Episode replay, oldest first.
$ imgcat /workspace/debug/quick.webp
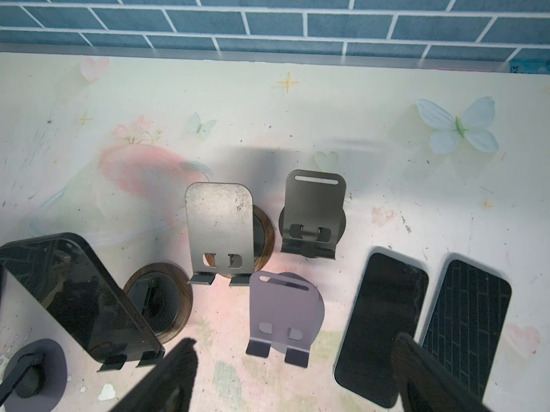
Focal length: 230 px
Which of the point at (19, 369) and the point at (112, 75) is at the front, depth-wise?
the point at (19, 369)
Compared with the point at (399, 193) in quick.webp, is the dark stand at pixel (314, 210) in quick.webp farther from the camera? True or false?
false
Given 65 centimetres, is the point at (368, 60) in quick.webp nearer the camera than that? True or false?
true
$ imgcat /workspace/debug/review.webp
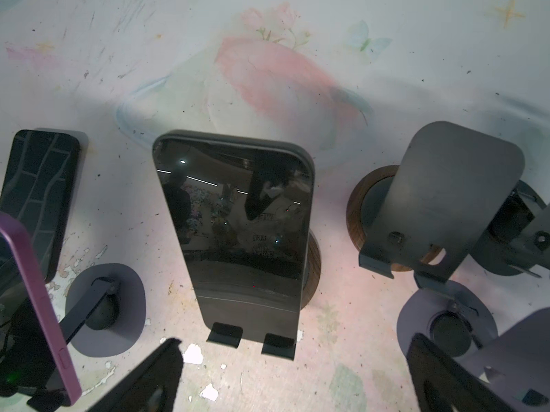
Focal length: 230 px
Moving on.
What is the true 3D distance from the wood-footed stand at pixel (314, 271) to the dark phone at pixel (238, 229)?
approximately 11.8 centimetres
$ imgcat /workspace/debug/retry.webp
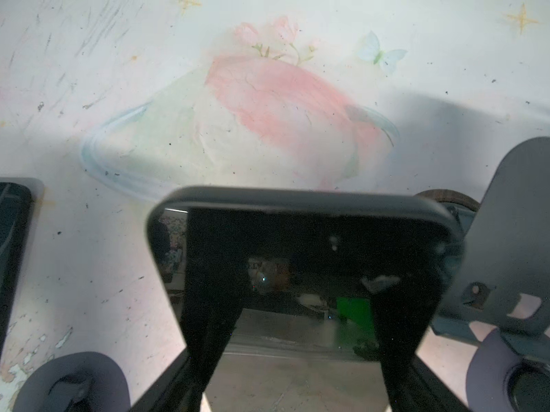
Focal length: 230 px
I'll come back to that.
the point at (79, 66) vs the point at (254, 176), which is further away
the point at (79, 66)
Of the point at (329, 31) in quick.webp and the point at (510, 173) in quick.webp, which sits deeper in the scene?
the point at (329, 31) in quick.webp
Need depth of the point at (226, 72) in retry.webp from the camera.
approximately 22.6 centimetres
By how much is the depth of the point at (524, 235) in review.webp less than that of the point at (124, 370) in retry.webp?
2.4 centimetres
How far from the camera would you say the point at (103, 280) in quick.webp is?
approximately 19.7 centimetres
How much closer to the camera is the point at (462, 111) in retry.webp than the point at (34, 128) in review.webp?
8.0 centimetres
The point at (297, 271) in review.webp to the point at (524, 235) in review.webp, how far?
approximately 16.5 centimetres
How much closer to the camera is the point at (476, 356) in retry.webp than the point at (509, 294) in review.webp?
3.5 centimetres
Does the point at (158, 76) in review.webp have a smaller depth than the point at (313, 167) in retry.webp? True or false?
false
